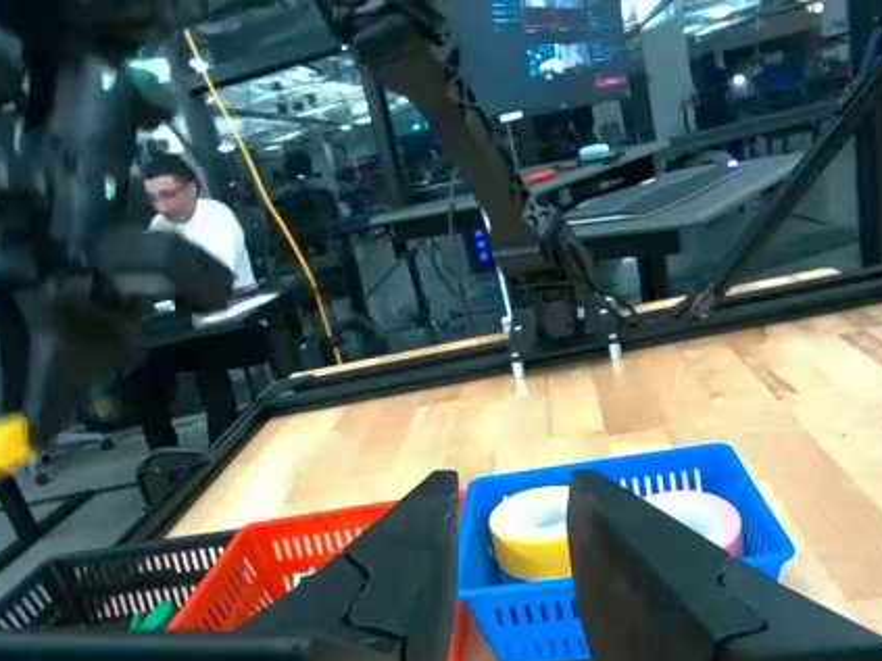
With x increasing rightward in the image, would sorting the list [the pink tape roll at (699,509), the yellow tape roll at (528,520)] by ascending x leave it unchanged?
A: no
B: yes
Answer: A
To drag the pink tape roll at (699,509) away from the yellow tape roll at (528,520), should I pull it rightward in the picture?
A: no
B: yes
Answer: B
